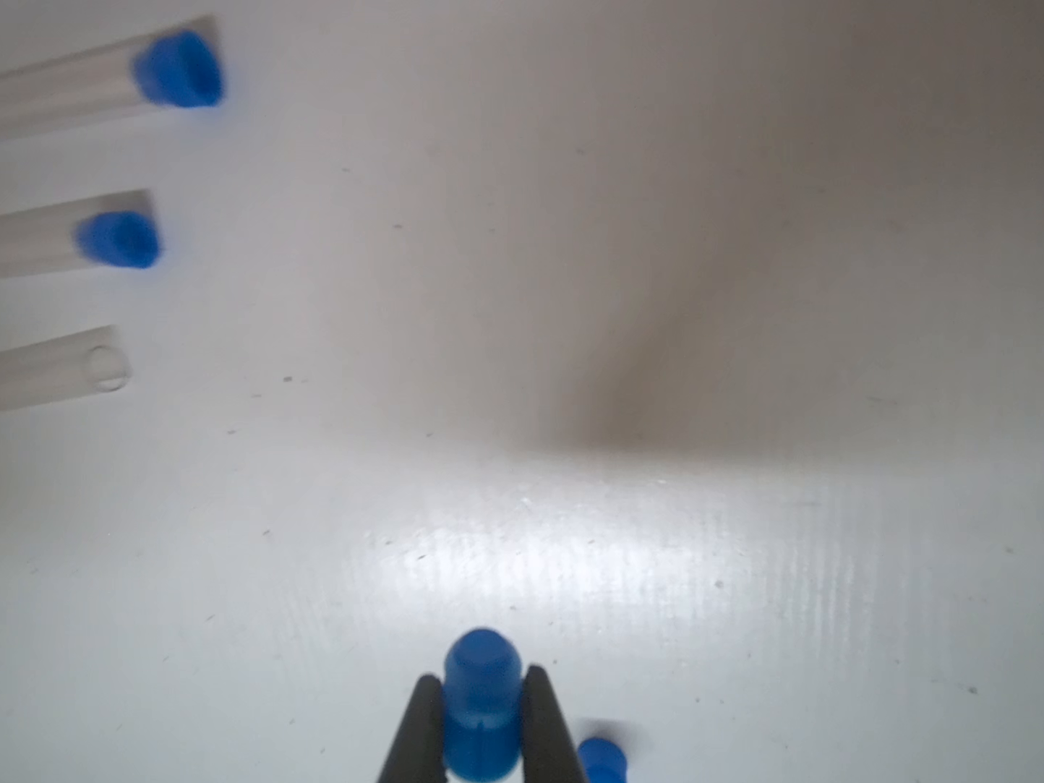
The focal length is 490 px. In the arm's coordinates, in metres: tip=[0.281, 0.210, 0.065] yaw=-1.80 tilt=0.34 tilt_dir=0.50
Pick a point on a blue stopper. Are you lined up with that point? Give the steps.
Blue stopper: pixel (176, 70)
Where the gripper would land: (471, 702)
Gap right in the image ≈ -0.091 m
Gap up in the image ≈ 0.128 m
Image right, in the arm's axes = (cos(yaw), sin(yaw)) = (cos(-1.80), sin(-1.80)) = (-0.227, -0.974)
Image up, in the arm's axes = (-sin(yaw), cos(yaw)) = (0.974, -0.227)
Move = gap right * image right + gap up * image up = -0.091 * (-0.227, -0.974) + 0.128 * (0.974, -0.227) = (0.145, 0.060) m
Target = tip + move = (0.281, 0.210) + (0.145, 0.060) = (0.426, 0.270) m
Length of the move = sqrt(0.145^2 + 0.060^2) = 0.157 m
Lined up (within 0.02 m)? 0.157 >= 0.02, so no
